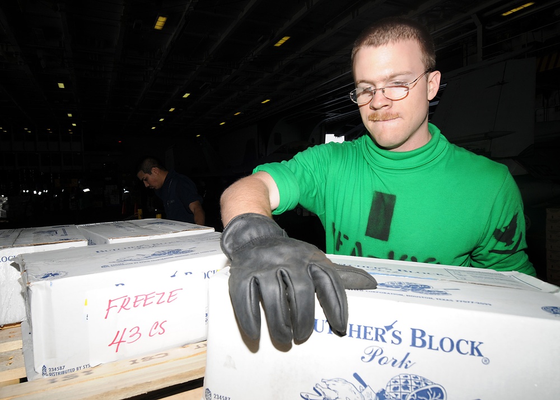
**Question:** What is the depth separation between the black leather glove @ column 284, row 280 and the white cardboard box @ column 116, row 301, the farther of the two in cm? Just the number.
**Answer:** 11.6

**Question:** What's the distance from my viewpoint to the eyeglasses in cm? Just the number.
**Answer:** 70.6

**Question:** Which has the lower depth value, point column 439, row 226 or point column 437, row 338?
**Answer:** point column 437, row 338

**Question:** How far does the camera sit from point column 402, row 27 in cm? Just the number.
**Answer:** 71.5

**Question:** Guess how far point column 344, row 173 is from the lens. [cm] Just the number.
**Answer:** 83.1

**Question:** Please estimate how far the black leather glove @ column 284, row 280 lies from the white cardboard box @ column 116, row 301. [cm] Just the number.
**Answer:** 28.0

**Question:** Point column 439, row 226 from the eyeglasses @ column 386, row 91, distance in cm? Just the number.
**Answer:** 28.3

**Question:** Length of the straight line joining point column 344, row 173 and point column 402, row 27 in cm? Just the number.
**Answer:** 31.1

